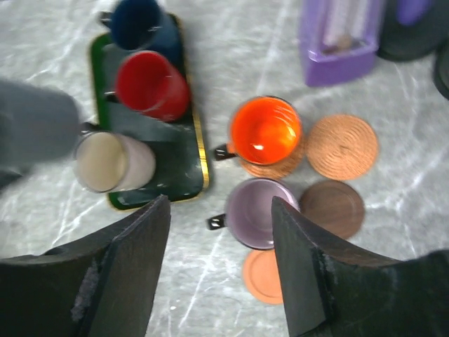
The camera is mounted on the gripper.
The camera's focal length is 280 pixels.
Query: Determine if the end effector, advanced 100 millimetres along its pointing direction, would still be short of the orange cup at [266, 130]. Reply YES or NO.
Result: YES
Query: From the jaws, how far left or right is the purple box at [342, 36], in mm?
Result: right: 137
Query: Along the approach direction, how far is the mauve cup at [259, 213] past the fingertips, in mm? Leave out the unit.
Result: 131
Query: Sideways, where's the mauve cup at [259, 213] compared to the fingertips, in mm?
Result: right: 49
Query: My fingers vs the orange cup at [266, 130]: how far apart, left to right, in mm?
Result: right: 58
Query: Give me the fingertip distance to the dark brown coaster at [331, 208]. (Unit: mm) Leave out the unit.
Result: 295
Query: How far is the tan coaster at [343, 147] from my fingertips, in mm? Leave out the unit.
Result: 305
